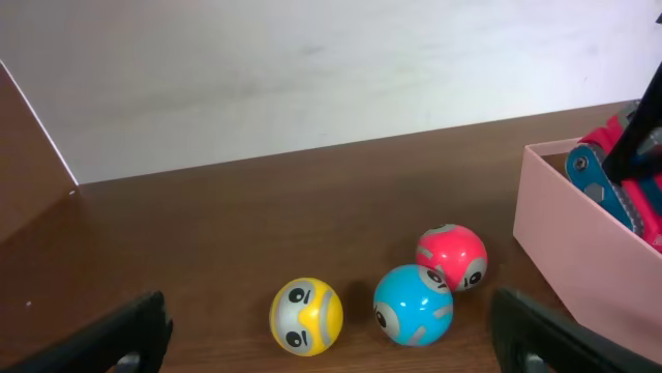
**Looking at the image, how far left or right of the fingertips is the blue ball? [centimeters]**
right: 5.6 cm

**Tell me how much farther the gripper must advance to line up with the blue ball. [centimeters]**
around 10.3 cm

